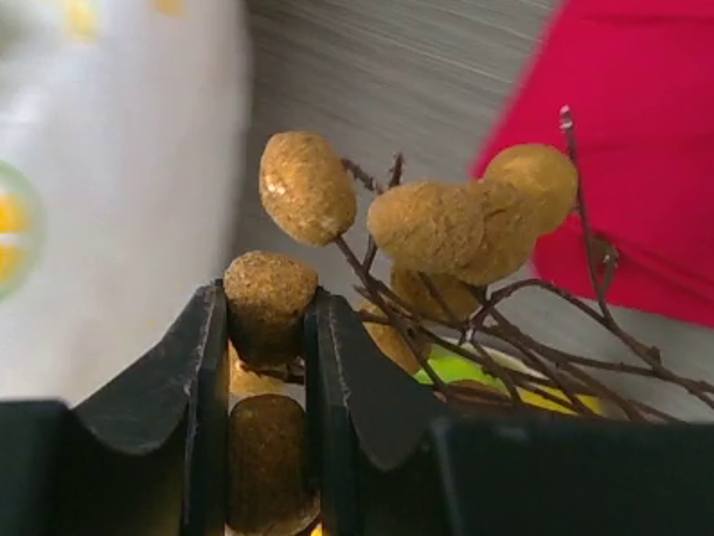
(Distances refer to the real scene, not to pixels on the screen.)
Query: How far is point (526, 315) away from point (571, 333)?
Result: roughly 2.4 cm
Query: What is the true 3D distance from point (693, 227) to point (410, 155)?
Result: roughly 15.7 cm
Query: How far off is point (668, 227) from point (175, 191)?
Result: roughly 26.1 cm
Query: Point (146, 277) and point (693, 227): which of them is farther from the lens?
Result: point (146, 277)
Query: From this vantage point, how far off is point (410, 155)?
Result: roughly 41.3 cm
